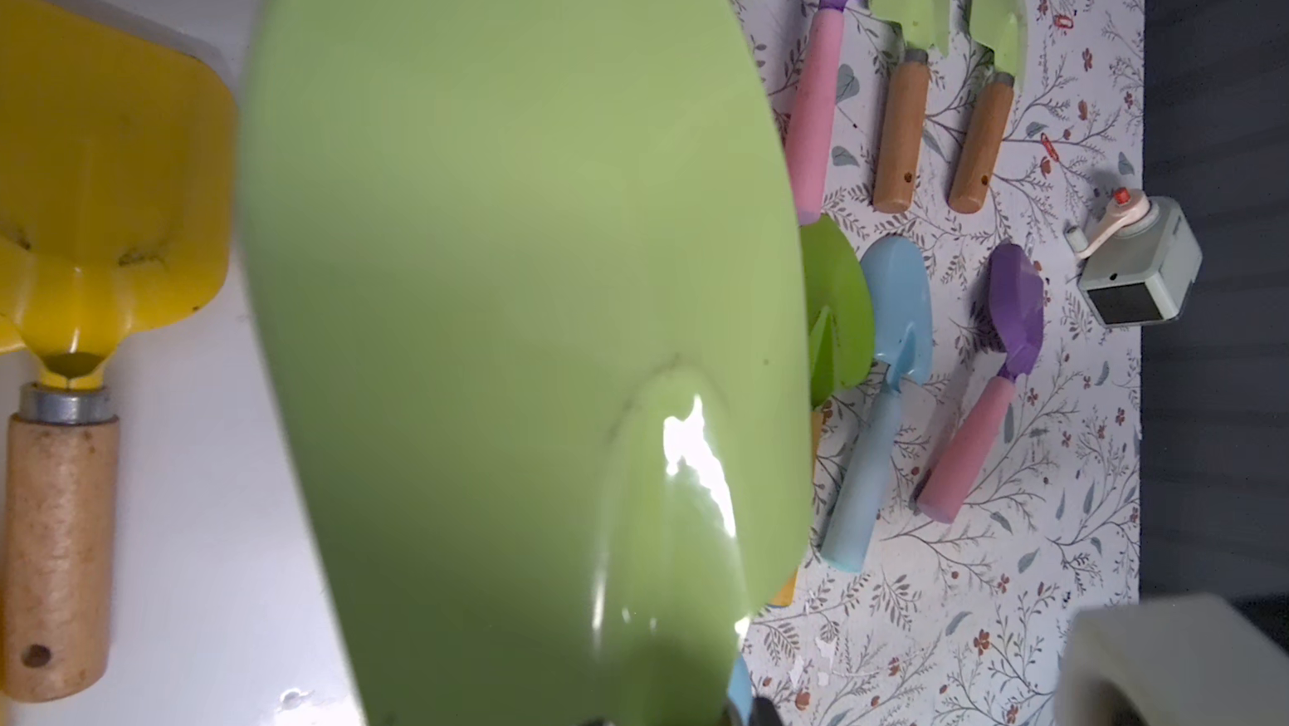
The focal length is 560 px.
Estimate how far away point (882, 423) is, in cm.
33.3
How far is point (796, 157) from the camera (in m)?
0.297
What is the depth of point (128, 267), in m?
0.159
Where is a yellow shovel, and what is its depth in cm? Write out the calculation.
Location: (74, 126)
Opposite edges: (15, 698), (92, 20)
Apparent span = sqrt((92 - 15)^2 + (698 - 20)^2) = 682 px
Physical span: about 18.2 cm
Depth = focal length * physical span / apparent span = 560 * 18.2 / 682 = 14.9 cm
